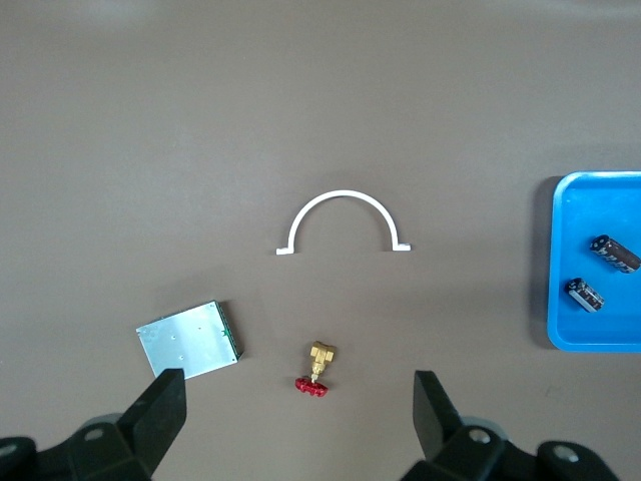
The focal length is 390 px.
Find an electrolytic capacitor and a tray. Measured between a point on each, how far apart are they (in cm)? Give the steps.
Electrolytic capacitor: at (577, 288), depth ~ 56.2 cm
Tray: at (595, 202), depth ~ 57.7 cm
Gap in the image plane ~ 13.1 cm
Depth gap = 57.7 - 56.2 = 1.5 cm
Straight-line distance = sqrt(gap in the image plane**2 + depth gap**2) = sqrt(13.1**2 + 1.5**2) = 13.2 cm
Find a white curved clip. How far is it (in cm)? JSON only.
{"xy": [283, 251], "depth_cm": 57.5}
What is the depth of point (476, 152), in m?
0.58
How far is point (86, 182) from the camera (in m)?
0.60
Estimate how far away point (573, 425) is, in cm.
60.9
